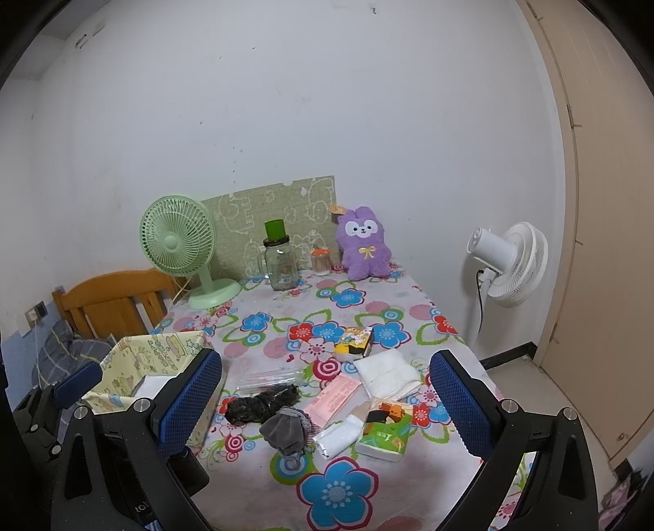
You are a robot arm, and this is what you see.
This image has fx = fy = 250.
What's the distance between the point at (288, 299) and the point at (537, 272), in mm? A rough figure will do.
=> 705
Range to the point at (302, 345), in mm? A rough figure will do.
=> 450
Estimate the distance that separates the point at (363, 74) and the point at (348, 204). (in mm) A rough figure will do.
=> 438
